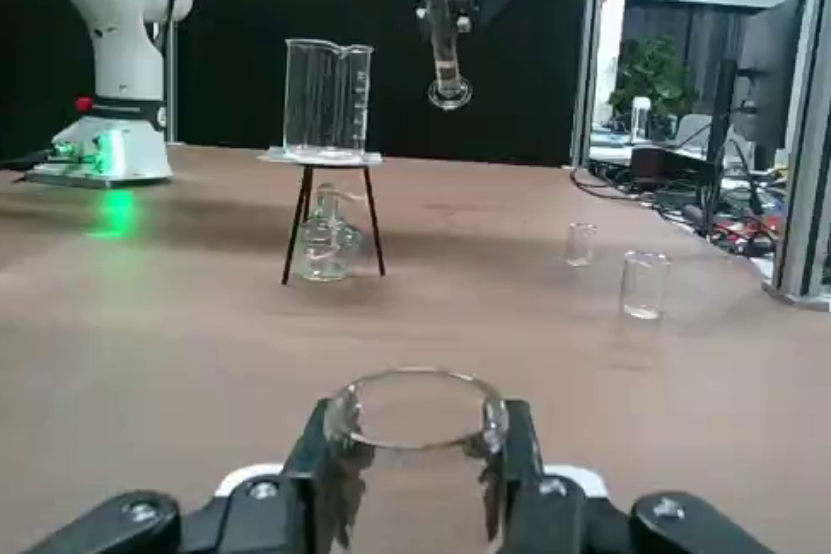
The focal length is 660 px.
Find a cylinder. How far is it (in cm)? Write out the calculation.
Location: (326, 111)
Edge pixels: (324, 163), (330, 42)
Apparent span = √((330 − 324)² + (163 − 42)²) = 121 px
Real span ≈ 12.4 cm
Distance from the camera = focal length × real span / apparent span = 660 × 12.4 / 121 = 67.6 cm
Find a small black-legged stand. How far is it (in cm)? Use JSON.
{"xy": [307, 169], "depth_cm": 66.8}
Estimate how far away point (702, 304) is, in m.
0.720
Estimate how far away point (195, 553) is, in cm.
9.5
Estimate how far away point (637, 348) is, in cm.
57.5
